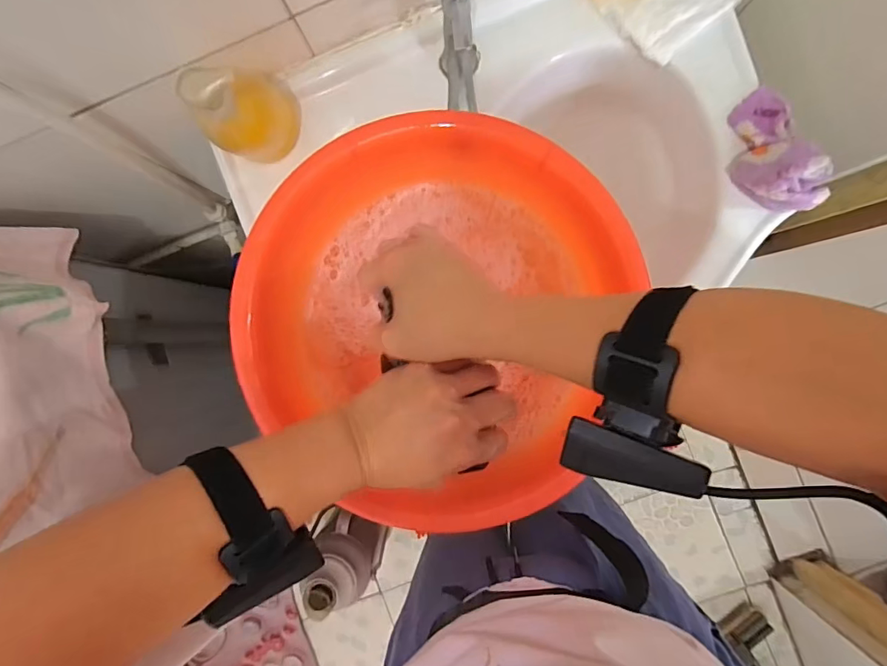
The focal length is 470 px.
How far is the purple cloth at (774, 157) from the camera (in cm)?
49.5
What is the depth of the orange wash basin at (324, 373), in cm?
46.3
